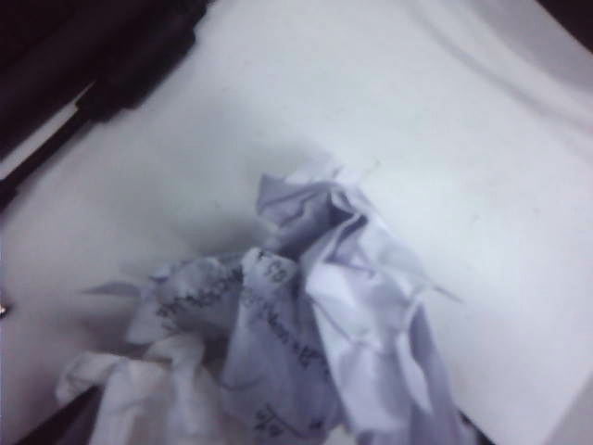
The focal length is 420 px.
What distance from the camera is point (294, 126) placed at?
146 millimetres

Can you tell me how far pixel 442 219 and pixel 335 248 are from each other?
0.209ft

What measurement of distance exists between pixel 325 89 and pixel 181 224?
0.069 meters

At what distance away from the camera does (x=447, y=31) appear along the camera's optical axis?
16.1 cm

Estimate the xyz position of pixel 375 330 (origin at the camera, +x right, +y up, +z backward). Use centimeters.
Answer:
(1.5, -2.2, -8.7)

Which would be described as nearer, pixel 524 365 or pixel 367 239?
pixel 367 239

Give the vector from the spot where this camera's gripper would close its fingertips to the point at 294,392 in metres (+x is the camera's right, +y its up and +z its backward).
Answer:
(0.007, 0.000, -0.001)

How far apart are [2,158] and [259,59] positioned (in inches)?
3.49

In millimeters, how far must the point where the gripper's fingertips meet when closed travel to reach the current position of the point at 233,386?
8

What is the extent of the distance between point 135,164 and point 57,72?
34 millimetres

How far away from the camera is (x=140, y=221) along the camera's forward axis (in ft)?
0.436

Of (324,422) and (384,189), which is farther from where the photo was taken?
(384,189)

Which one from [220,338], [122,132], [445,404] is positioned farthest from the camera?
[122,132]

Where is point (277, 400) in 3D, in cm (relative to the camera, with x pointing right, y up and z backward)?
(-0.6, -4.0, -9.6)

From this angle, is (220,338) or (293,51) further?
(293,51)

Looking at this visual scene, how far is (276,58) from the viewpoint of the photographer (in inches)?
5.92

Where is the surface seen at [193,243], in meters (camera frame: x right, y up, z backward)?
(-0.035, -0.006, -0.133)

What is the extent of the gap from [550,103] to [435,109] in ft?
0.150

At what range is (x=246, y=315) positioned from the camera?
9.7cm

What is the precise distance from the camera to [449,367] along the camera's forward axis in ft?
0.440

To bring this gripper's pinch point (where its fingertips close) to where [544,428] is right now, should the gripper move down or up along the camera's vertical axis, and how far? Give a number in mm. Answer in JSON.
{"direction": "down", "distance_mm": 27}

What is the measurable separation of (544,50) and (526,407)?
0.430 feet

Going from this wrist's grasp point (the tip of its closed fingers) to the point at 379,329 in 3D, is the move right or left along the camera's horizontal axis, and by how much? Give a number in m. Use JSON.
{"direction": "right", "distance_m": 0.025}

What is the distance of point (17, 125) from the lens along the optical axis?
12.7 cm

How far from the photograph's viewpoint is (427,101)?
154mm

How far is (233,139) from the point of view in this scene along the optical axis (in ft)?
0.467

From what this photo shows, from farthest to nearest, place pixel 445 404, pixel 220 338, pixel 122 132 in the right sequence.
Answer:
pixel 122 132, pixel 220 338, pixel 445 404
